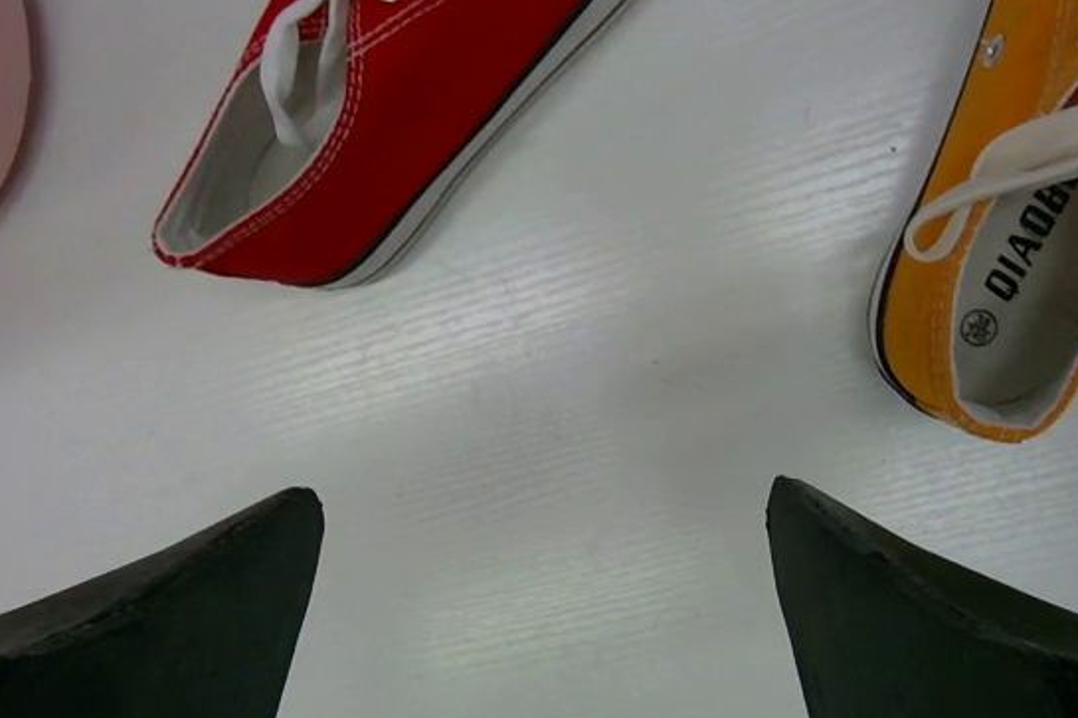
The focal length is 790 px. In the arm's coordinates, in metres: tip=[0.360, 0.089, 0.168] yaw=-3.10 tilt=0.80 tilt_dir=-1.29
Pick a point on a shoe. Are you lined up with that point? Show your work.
Shoe: at (410, 38)
Spot straight below the gripper: (647, 415)
Offset right in the image: about -0.059 m
Offset up in the image: about 0.116 m
Image right, in the arm's axes = (cos(yaw), sin(yaw)) = (cos(-3.10), sin(-3.10)) = (-0.999, -0.042)
Image up, in the arm's axes = (-sin(yaw), cos(yaw)) = (0.042, -0.999)
Move = offset right * image right + offset up * image up = -0.059 * (-0.999, -0.042) + 0.116 * (0.042, -0.999) = (0.064, -0.113) m
New position = tip + move = (0.360, 0.089) + (0.064, -0.113) = (0.424, -0.024) m
Length of the move = sqrt(0.064^2 + (-0.113)^2) = 0.130 m
Lined up (within 0.02 m)? 0.130 >= 0.02, so no
